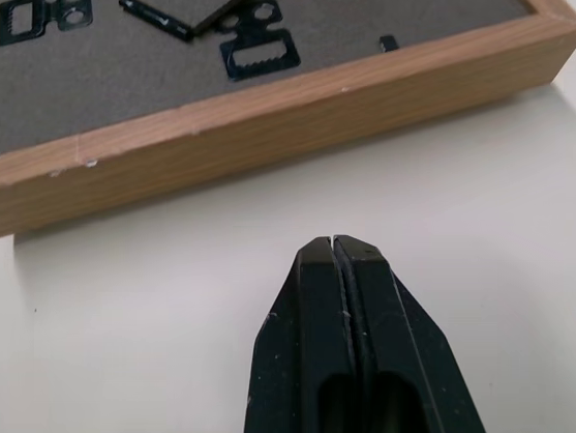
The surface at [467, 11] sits 13 cm from the camera.
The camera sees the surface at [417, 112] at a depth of 13 cm.
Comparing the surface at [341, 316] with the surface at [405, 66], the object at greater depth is the surface at [405, 66].
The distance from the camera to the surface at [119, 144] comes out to 11 cm.
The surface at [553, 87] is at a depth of 14 cm.
